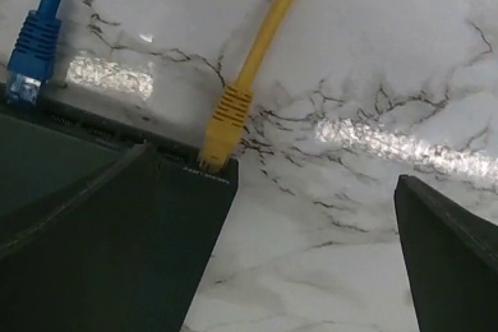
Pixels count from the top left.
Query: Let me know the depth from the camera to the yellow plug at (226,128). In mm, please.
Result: About 189 mm.
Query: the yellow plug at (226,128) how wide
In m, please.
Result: About 0.013 m.
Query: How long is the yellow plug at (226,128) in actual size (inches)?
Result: About 1.4 in.
